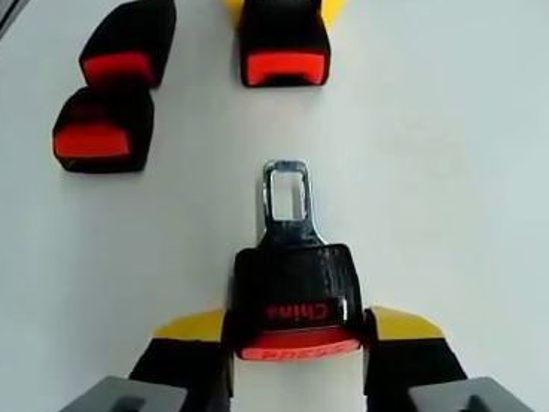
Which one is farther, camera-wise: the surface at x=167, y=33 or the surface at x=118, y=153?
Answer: surface at x=167, y=33
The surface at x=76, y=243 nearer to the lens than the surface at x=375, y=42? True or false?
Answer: True
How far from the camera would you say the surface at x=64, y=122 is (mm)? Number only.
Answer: 130
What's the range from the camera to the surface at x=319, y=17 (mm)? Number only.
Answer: 165
